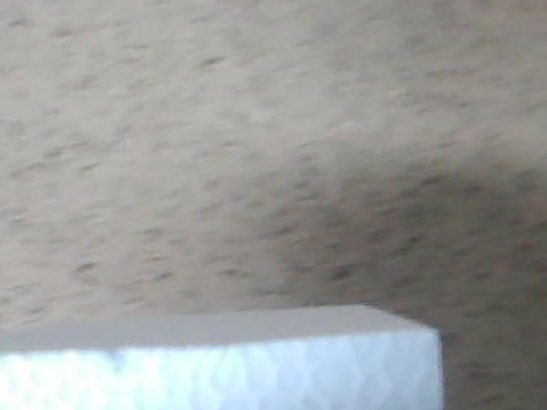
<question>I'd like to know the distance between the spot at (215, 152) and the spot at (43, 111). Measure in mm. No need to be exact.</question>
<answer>54 mm</answer>
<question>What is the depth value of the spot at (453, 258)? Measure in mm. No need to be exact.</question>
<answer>230 mm</answer>
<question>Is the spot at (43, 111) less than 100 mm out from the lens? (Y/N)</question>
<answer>N</answer>
